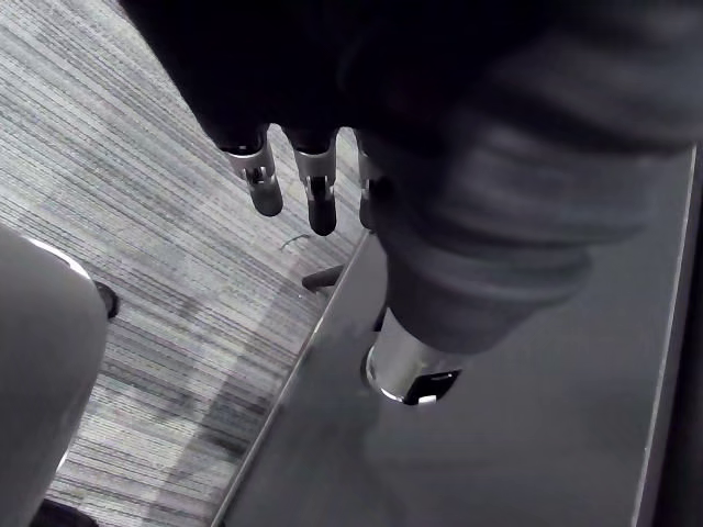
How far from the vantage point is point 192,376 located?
534 mm

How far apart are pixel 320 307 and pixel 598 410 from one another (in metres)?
0.53

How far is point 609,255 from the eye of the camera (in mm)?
186

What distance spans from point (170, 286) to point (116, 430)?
0.22 metres

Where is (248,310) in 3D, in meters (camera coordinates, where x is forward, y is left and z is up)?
(0.579, 0.195, -0.062)

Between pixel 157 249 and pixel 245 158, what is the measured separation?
466 mm

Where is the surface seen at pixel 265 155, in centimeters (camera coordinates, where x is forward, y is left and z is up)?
(13.6, 3.9, 4.9)

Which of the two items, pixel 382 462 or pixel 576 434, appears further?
pixel 382 462

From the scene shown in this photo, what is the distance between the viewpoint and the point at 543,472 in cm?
15.7

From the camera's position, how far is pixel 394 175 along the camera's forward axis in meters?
0.07

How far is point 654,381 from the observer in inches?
5.60

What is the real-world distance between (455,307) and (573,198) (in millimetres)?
37

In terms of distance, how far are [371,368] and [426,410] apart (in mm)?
115

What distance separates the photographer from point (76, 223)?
1.517 feet

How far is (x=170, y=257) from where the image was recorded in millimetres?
518

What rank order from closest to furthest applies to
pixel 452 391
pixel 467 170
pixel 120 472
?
1. pixel 467 170
2. pixel 452 391
3. pixel 120 472

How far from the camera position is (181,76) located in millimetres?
76

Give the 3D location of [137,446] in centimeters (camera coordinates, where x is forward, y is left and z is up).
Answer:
(49.6, 33.1, -25.5)

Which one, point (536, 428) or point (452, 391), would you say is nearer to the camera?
point (536, 428)

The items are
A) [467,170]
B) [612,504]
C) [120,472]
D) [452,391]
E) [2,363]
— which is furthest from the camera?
[120,472]

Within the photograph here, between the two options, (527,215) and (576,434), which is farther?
(576,434)

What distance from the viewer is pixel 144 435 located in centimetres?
50.0

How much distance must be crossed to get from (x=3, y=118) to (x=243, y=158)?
53.9 cm
